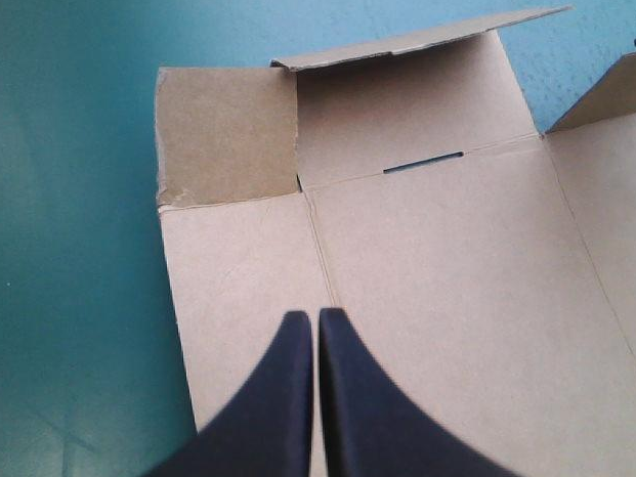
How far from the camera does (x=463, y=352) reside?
0.332m

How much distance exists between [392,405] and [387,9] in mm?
379

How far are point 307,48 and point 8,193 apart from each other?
235 mm

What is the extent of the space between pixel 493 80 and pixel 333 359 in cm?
34.7

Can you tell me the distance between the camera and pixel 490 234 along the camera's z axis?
1.154ft

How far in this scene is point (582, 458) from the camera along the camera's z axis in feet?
1.051

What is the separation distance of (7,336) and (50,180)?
0.342 feet

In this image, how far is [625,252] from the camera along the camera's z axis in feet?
1.161

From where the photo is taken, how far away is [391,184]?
0.357 metres

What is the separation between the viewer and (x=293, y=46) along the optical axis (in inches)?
14.98

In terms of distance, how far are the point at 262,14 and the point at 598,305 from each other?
0.318 meters

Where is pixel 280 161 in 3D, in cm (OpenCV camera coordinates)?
(-2.6, -5.3, 34.1)

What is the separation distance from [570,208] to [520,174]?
0.041m

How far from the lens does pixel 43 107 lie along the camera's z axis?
1.173 ft

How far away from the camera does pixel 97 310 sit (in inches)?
12.83

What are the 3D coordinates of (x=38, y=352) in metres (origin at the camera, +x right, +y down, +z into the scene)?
(-0.173, 0.071, 0.318)

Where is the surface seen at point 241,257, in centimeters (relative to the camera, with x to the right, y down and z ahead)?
(-5.1, 1.3, 33.9)

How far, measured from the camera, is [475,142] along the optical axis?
36.9 centimetres
